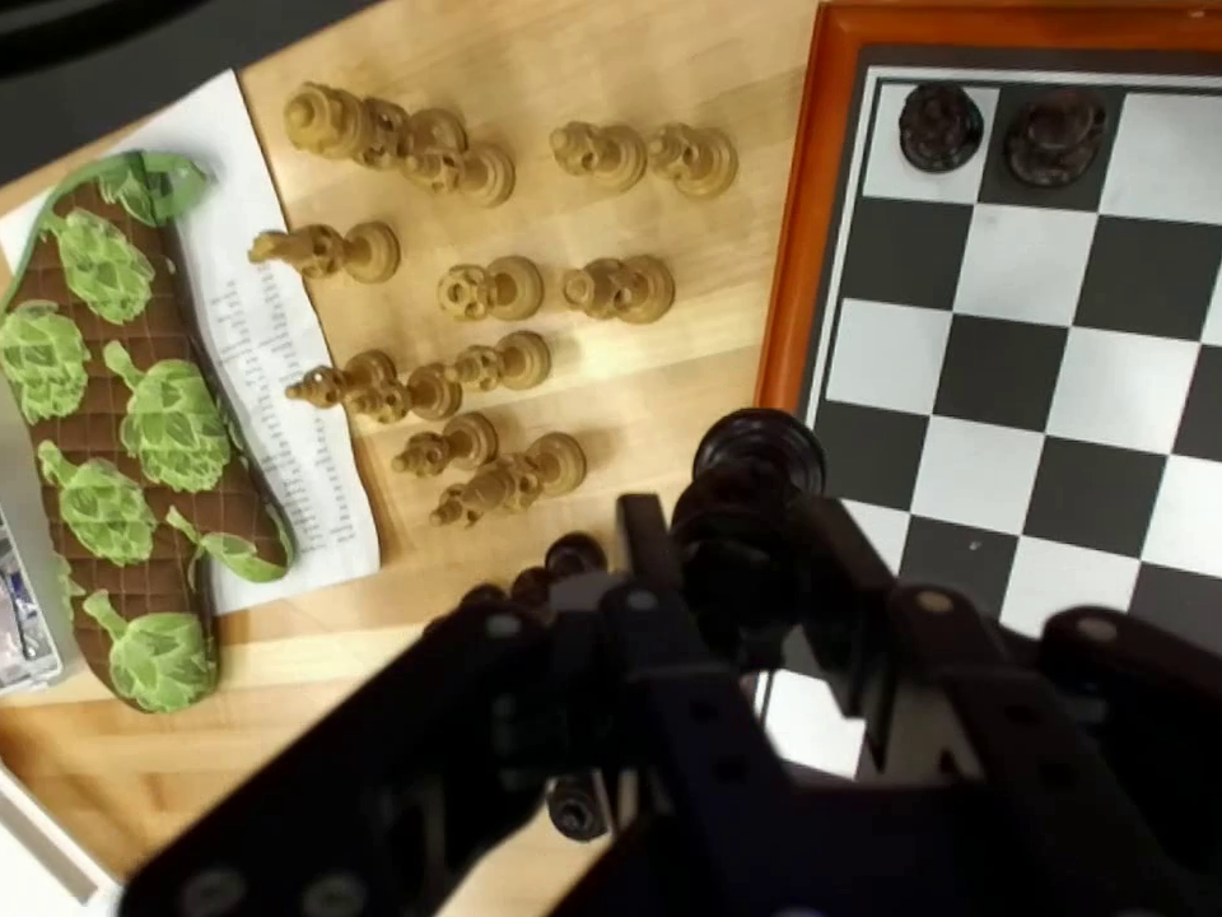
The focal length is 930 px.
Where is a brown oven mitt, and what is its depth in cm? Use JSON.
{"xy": [162, 504], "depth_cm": 52.3}
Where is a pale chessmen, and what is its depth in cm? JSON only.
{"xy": [614, 288], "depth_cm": 36.1}
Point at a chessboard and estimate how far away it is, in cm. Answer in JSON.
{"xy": [1090, 392], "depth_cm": 33.6}
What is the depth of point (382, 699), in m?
0.103
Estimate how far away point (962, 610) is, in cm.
12.4
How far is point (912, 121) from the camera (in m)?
0.335
